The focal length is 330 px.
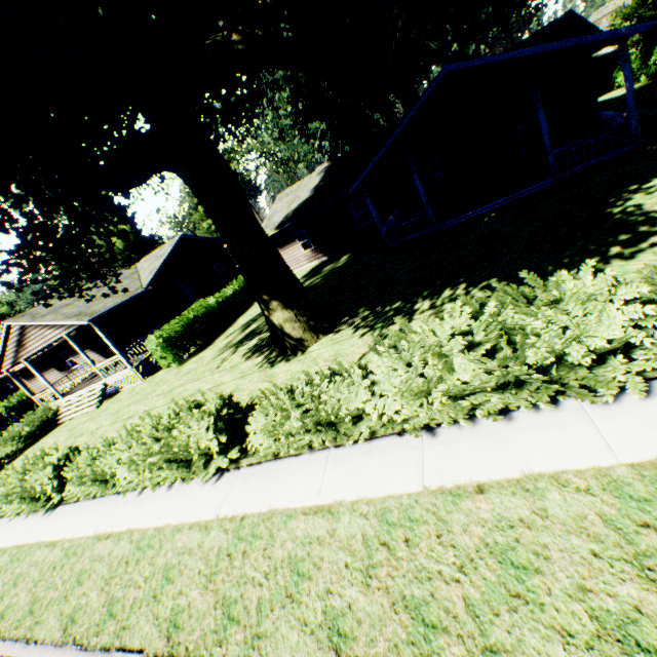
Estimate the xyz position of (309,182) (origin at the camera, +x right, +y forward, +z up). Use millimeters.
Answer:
(-1497, 25891, 11529)

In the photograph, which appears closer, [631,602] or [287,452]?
[631,602]

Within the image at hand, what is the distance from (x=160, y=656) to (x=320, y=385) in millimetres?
4529

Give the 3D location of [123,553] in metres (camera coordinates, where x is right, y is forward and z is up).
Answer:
(-4.10, 6.58, -4.51)

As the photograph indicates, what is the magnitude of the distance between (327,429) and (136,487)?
5.47m

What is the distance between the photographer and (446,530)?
3.94m

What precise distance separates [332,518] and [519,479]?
2624 millimetres

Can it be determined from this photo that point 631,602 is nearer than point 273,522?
Yes

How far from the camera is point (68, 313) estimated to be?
1869cm

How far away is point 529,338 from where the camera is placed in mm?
4738

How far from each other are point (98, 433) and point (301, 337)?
1138 centimetres

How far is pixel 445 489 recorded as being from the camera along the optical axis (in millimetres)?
4391

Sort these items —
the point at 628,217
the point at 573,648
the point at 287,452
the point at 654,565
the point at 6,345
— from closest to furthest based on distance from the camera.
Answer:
1. the point at 573,648
2. the point at 654,565
3. the point at 287,452
4. the point at 628,217
5. the point at 6,345

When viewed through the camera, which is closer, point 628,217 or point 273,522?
point 273,522

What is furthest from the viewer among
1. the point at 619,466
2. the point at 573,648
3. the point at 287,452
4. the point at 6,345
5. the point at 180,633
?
the point at 6,345

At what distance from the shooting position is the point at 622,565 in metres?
2.95

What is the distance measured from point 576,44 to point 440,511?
1506cm

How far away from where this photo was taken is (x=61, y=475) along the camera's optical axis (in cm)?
1035

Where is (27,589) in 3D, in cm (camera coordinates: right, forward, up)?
(-657, 716, -570)

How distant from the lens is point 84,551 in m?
7.32

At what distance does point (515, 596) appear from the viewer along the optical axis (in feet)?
10.2

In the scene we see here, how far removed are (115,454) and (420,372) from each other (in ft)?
29.9

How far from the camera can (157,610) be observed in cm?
501
